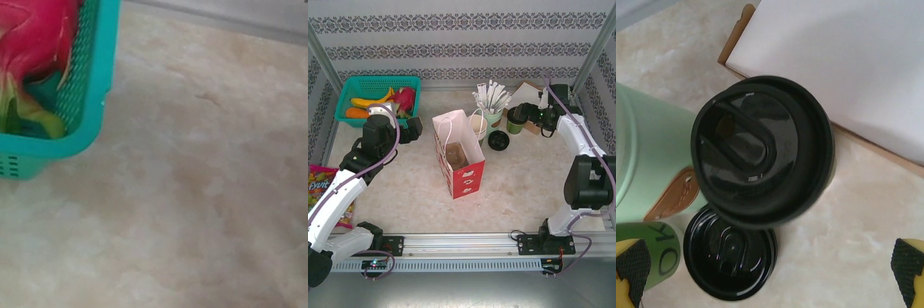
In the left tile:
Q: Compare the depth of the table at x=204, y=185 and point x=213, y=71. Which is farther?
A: Point x=213, y=71
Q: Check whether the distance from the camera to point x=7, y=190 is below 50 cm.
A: Yes
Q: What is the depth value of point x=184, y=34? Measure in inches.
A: 21.4 in
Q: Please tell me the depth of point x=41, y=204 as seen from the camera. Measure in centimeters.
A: 39.5 cm
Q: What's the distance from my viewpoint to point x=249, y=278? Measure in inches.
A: 15.9 in
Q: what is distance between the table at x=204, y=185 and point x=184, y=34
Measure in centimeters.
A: 19.8 cm
